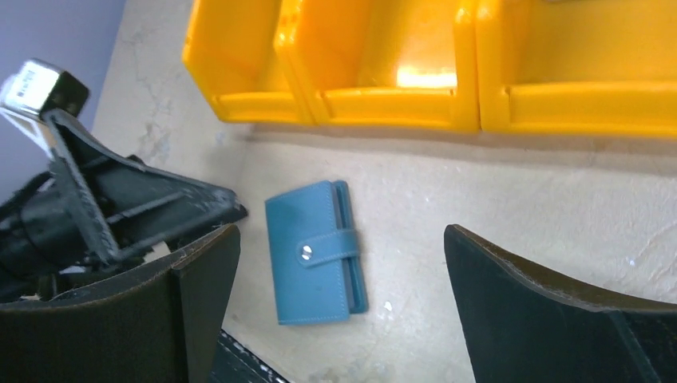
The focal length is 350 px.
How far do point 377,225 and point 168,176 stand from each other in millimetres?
149

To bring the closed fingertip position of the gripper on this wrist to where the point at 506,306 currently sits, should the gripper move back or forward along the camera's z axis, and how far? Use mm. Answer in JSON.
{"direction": "back", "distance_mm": 56}

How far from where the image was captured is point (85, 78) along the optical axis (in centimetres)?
57.0

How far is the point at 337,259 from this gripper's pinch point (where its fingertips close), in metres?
0.105

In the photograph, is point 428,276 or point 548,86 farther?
point 428,276

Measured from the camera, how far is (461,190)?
0.752 feet

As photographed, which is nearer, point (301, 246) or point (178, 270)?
point (178, 270)

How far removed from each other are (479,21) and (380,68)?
122 mm

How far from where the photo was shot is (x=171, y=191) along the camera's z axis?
0.233m

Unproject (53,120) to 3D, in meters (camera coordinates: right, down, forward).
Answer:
(-0.182, -0.048, 0.213)

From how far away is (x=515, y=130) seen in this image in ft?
0.611

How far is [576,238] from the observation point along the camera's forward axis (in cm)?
19.2

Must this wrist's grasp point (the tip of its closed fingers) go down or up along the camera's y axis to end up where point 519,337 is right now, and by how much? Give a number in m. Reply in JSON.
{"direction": "down", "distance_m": 0.020}

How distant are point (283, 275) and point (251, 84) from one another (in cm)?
19.0

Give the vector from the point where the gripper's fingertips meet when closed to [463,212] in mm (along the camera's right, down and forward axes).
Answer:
(79, -5, 77)

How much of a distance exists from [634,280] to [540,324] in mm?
145

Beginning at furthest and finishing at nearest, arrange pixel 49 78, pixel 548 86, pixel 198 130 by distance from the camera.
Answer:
1. pixel 198 130
2. pixel 49 78
3. pixel 548 86

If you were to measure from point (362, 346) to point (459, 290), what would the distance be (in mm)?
148

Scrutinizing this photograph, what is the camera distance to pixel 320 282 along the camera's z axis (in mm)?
256

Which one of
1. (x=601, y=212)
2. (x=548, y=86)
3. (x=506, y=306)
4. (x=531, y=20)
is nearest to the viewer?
(x=506, y=306)

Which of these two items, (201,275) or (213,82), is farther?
(213,82)

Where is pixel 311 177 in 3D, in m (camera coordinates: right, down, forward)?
(-0.029, -0.017, 0.299)

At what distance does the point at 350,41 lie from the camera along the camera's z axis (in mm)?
264

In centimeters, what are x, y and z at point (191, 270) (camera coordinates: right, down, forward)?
(-4.5, 2.2, 10.2)

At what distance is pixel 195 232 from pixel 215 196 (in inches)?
1.22

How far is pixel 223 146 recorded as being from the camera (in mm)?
369

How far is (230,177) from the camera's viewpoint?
0.358 metres
